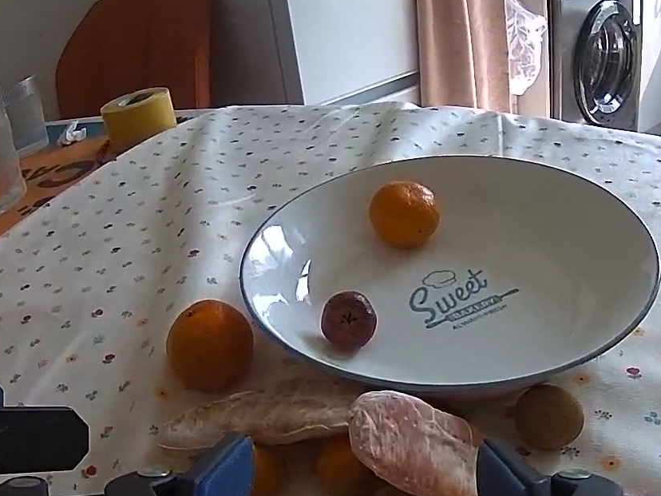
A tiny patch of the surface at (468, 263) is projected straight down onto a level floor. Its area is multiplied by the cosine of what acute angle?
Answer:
roughly 4 degrees
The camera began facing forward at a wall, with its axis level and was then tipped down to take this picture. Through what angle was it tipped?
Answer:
roughly 30 degrees
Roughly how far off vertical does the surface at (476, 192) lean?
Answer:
roughly 53 degrees
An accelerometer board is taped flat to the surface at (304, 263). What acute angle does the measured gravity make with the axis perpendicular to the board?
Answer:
roughly 42 degrees
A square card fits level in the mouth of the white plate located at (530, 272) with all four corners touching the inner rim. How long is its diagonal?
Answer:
roughly 7.8 inches
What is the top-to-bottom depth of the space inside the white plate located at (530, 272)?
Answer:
roughly 1.3 inches
